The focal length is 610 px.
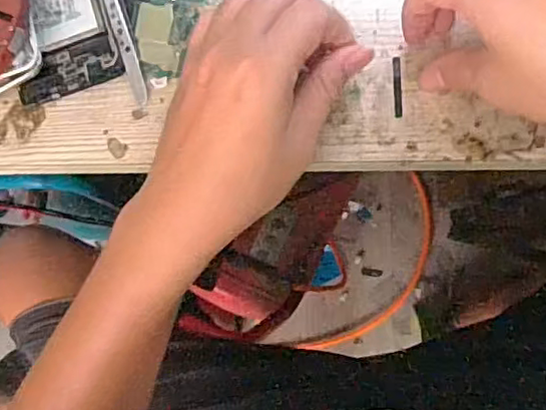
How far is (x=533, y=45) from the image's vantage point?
0.265 meters

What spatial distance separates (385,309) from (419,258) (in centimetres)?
10.6

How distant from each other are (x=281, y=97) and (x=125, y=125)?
5.07 inches

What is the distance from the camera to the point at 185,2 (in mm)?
388

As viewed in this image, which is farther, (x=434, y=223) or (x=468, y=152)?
(x=434, y=223)

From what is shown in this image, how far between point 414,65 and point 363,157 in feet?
0.202

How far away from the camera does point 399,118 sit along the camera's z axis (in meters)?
0.366

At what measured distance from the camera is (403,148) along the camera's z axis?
364mm

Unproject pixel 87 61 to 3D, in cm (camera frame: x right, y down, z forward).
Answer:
(-11.8, -9.1, 39.0)

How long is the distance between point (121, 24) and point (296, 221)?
487mm

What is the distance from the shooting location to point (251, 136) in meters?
0.306

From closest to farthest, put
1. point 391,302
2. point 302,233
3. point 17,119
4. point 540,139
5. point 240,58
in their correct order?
point 240,58, point 540,139, point 17,119, point 302,233, point 391,302

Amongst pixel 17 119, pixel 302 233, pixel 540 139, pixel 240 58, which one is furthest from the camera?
pixel 302 233

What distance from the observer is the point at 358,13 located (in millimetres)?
376

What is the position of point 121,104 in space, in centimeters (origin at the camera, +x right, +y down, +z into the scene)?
(-9.6, -6.3, 38.9)

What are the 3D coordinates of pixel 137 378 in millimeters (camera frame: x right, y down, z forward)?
(-82, 105, 366)

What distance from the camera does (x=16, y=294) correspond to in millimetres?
629

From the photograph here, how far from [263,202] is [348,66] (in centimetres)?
8.8

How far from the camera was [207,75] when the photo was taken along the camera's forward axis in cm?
30.8

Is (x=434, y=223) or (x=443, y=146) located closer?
(x=443, y=146)

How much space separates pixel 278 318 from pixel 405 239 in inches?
13.02

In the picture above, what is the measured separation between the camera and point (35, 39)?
0.386m
